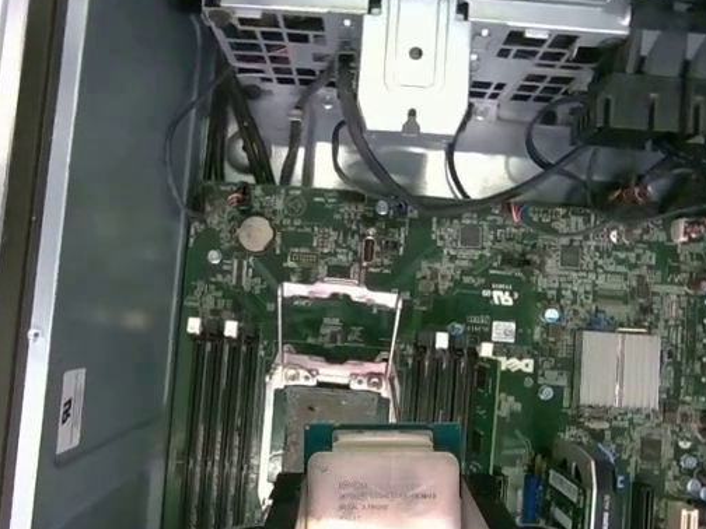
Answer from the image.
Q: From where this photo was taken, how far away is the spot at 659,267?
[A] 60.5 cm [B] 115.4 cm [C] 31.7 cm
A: C
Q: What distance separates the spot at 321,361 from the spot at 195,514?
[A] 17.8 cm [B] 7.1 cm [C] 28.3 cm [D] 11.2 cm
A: D
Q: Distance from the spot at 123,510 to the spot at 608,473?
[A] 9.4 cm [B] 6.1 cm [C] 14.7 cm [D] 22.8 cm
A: D
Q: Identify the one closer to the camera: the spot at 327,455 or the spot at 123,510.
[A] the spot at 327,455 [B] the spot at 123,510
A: A
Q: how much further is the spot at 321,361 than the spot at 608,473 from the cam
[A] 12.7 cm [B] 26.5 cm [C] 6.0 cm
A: C
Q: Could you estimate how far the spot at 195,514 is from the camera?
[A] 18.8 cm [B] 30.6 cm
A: B
